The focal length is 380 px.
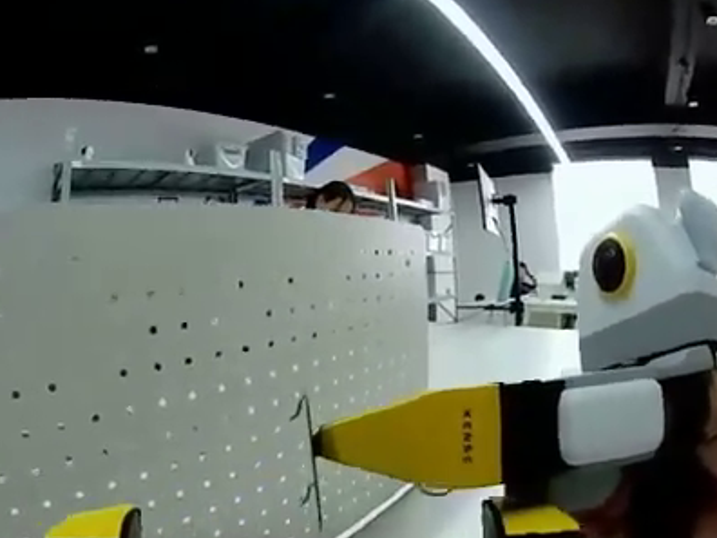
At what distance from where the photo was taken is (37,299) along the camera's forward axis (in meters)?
0.169

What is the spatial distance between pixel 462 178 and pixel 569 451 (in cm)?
565.7

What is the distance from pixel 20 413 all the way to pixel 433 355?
4.286 feet

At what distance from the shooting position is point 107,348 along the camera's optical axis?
0.667ft

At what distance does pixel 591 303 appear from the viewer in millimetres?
151

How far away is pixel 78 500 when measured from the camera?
0.168m

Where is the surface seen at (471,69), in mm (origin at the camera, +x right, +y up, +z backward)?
(1099, 1893, -3160)

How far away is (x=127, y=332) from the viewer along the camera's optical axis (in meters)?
0.216

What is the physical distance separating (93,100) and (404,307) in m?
2.919

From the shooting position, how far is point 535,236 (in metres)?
4.974

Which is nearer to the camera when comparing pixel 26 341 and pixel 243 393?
pixel 26 341

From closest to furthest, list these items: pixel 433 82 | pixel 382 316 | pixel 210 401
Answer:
pixel 210 401 < pixel 382 316 < pixel 433 82

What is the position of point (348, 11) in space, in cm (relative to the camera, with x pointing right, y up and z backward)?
(-0.2, 182.9, -226.8)

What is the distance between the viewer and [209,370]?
0.262 metres

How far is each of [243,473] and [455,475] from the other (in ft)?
0.841

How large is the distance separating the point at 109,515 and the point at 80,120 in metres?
2.997

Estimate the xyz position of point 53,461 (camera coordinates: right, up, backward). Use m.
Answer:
(-0.191, -0.114, -0.161)

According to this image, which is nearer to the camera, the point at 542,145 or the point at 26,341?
the point at 26,341

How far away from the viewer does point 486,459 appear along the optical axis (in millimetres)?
83

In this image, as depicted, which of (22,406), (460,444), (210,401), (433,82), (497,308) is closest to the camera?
(460,444)

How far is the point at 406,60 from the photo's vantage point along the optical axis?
9.765 feet

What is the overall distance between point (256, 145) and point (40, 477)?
3.058 meters

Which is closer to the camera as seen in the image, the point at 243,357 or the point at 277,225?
the point at 243,357
